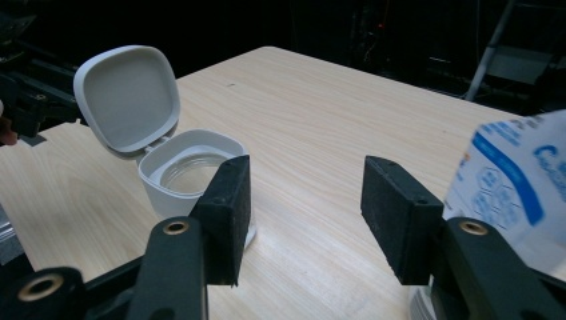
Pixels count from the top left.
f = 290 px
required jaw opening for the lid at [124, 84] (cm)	8
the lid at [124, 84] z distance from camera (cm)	21
